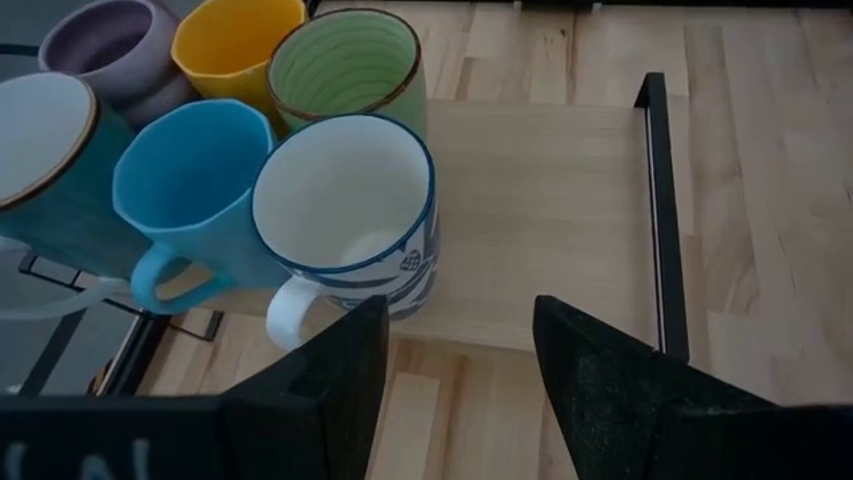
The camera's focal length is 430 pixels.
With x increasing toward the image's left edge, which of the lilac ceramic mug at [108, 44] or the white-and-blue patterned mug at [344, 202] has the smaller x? The white-and-blue patterned mug.
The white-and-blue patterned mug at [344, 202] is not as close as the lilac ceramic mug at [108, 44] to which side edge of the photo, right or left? Left.
